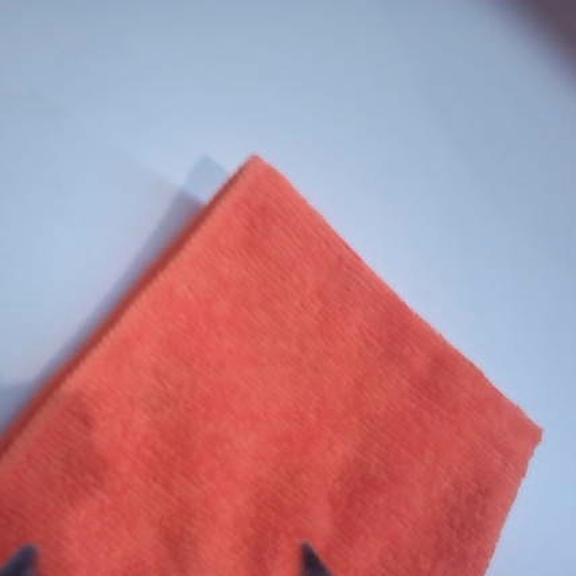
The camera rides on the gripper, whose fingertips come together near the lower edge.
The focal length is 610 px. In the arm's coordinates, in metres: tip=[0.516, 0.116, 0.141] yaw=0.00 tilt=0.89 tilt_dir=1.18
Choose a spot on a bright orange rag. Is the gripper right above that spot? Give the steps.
Bright orange rag: pixel (261, 407)
Where the gripper would land: (59, 541)
Gap right in the image ≈ 0.060 m
Gap up in the image ≈ 0.042 m
Image right, in the arm's axes = (cos(yaw), sin(yaw)) = (cos(0.00), sin(0.00)) = (1.000, 0.000)
Image up, in the arm's axes = (-sin(yaw), cos(yaw)) = (0.000, 1.000)
Move = gap right × image right + gap up × image up = 0.060 × (1.000, 0.000) + 0.042 × (0.000, 1.000) = (0.060, 0.042) m
Target = tip + move = (0.516, 0.116) + (0.060, 0.042) = (0.576, 0.158) m
Length of the move = √(0.060² + 0.042²) = 0.073 m
Lined up (within 0.02 m)? 0.073 ≥ 0.02, so no
